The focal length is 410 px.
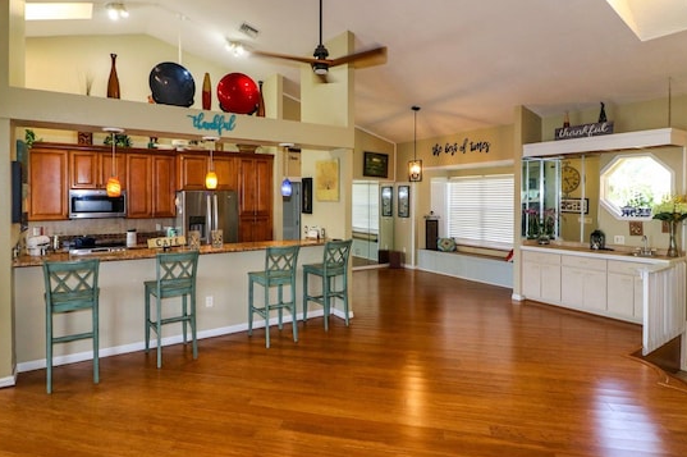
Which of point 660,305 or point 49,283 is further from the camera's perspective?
point 660,305

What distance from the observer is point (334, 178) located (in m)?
5.41

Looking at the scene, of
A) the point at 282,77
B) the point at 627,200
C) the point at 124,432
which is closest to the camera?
the point at 124,432

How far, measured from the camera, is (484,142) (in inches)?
291

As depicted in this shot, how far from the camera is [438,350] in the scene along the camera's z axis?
4.14 meters

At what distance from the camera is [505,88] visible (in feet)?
18.4

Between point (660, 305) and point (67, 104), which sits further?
point (660, 305)

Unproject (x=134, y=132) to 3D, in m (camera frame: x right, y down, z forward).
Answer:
(-2.01, -0.92, 3.85)

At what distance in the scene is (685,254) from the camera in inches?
203

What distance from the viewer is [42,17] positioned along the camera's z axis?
5143 millimetres

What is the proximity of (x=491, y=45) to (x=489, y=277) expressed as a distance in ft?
13.8

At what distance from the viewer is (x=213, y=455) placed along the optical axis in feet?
7.88

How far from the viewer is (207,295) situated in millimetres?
4478

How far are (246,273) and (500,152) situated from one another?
4.92m

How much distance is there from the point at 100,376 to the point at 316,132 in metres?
3.29

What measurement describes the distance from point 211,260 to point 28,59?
13.7 feet

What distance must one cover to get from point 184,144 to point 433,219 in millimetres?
5108

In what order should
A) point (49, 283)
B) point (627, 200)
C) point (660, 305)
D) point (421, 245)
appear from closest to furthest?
point (49, 283)
point (660, 305)
point (627, 200)
point (421, 245)

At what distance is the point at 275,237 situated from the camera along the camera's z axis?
23.9ft

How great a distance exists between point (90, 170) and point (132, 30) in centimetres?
225

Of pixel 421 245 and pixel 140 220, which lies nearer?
pixel 140 220

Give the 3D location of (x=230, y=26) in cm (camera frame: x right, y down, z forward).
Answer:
(-149, -268, 530)

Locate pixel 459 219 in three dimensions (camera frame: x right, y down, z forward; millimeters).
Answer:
(2390, -189, 8450)
